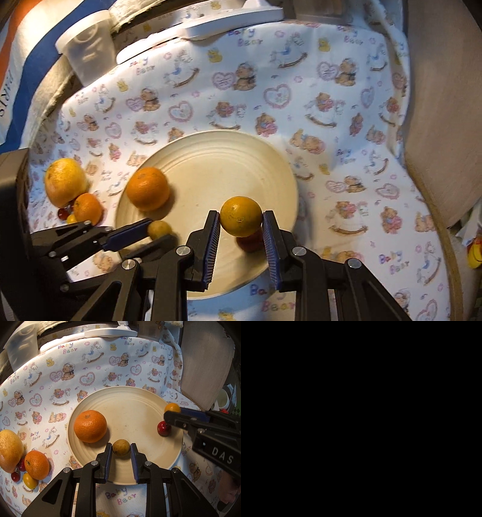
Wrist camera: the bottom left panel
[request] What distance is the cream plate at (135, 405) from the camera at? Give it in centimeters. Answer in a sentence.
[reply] Looking through the camera, the cream plate at (135, 405) is about 19.2 cm away.
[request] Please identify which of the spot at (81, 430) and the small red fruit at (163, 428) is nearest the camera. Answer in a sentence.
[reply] Of the spot at (81, 430) and the small red fruit at (163, 428), the lower depth value goes to the spot at (81, 430).
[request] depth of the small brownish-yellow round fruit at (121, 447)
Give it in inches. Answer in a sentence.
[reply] The estimated depth of the small brownish-yellow round fruit at (121, 447) from the camera is 4.4 in.
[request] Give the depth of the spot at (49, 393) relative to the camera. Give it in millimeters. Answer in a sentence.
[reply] From the viewpoint of this photo, the spot at (49, 393) is 149 mm away.
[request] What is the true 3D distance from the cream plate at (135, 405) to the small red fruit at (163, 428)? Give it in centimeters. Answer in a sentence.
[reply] Taking depth into account, the cream plate at (135, 405) and the small red fruit at (163, 428) are 7.9 cm apart.
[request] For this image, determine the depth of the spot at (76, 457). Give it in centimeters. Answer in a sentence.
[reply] Measured from the camera, the spot at (76, 457) is 10.3 cm away.
